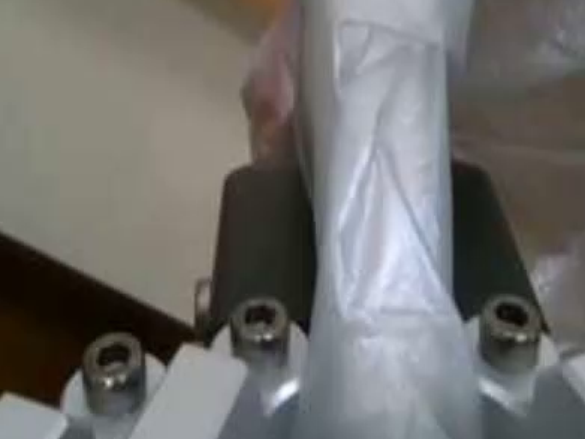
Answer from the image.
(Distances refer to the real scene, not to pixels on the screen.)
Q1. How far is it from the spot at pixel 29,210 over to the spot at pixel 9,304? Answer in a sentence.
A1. As the crow flies, the spot at pixel 29,210 to the spot at pixel 9,304 is 30.2 cm.

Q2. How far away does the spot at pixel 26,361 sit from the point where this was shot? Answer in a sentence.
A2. The image puts the spot at pixel 26,361 at a depth of 60.2 cm.

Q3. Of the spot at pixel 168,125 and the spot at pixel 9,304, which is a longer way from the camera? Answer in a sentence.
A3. Of the spot at pixel 168,125 and the spot at pixel 9,304, the camera is farther from the spot at pixel 9,304.

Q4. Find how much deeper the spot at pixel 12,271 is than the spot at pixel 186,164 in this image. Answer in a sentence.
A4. How much farther the spot at pixel 12,271 is than the spot at pixel 186,164 from the camera: 29.9 cm.

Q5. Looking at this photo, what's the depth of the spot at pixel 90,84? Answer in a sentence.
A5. In this image, the depth of the spot at pixel 90,84 is roughly 32.5 cm.

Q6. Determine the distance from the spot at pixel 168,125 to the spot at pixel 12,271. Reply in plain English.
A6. Straight-line distance, the spot at pixel 168,125 to the spot at pixel 12,271: 37.0 cm.

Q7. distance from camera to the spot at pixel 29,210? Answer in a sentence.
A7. The spot at pixel 29,210 is at a depth of 35.1 cm.

